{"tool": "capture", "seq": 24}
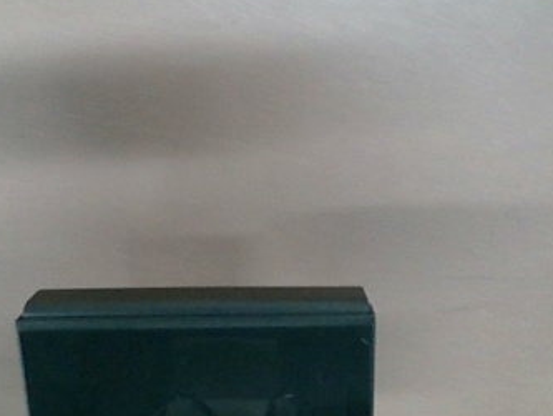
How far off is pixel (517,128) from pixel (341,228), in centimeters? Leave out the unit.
6.1
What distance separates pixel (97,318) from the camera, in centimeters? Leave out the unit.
12.4
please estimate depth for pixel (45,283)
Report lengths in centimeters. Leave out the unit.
21.0
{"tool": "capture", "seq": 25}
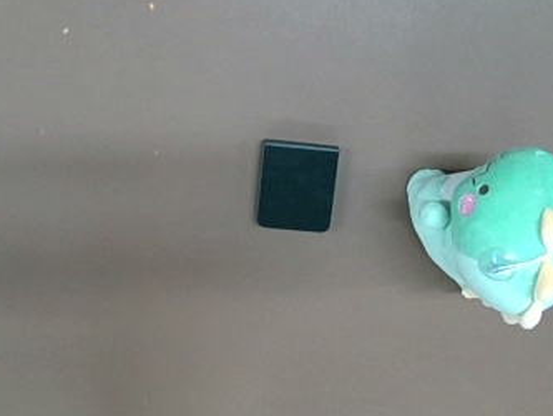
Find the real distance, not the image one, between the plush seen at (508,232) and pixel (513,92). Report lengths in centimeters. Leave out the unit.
20.1
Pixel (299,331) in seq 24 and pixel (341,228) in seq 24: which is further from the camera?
pixel (341,228) in seq 24
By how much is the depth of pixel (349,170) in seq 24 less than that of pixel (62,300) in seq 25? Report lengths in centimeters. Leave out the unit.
44.6
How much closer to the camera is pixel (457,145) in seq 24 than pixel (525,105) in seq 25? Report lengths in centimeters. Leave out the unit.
41.0
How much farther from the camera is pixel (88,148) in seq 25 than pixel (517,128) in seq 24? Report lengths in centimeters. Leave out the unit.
41.3
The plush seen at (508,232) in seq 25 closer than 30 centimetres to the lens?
Nope.
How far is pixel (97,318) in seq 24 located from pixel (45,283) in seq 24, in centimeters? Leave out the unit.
9.6
